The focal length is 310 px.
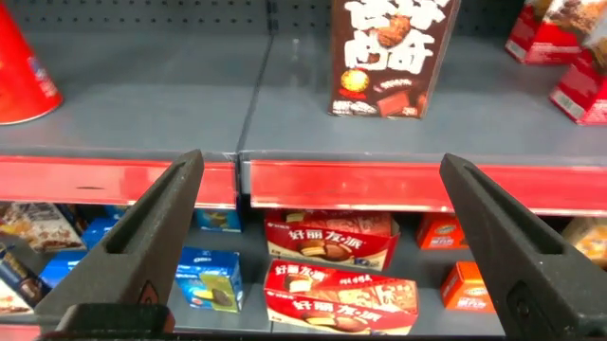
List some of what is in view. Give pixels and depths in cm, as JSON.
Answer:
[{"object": "brown box", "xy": [389, 57], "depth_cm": 26.4}]

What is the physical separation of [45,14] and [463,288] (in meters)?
0.815

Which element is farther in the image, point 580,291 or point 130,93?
point 130,93

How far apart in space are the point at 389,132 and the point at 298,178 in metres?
0.096

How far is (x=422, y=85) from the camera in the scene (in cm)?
27.9

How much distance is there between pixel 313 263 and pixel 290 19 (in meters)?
0.469

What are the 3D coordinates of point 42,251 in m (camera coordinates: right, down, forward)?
(-0.561, 0.177, 0.671)

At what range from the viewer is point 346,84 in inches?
11.22

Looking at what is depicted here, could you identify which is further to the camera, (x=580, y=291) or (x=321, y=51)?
(x=321, y=51)

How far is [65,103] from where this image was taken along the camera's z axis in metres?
0.330

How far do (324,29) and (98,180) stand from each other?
38.2 centimetres

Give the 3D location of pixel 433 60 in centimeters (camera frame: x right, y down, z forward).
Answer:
(11.3, -9.4, 26.3)

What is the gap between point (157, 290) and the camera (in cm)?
8.2

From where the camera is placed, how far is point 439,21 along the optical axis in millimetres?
242

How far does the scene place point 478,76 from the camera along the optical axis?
373mm

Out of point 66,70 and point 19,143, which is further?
point 66,70

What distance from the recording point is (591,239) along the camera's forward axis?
0.570m

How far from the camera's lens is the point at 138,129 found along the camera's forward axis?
29.5 cm
